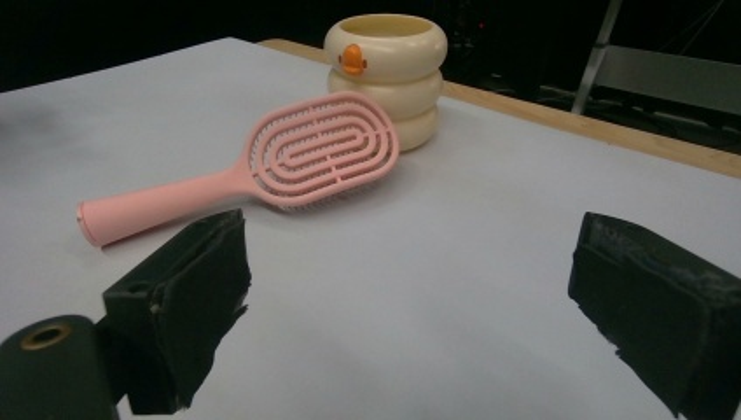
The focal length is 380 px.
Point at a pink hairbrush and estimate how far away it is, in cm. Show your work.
Pixel: (322, 144)
Edge pixels: (84, 234), (391, 120)
Span in pixels = sqrt((391 - 84)**2 + (234 - 120)**2) = 327 px
Actual span ~ 22.3 cm
Distance from the camera = focal length * actual span / span in pixels = 380 * 22.3 / 327 = 25.9 cm
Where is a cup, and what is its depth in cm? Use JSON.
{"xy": [385, 48], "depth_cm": 28.3}
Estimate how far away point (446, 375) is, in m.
0.183
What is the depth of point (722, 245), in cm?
24.9
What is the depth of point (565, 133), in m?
0.372
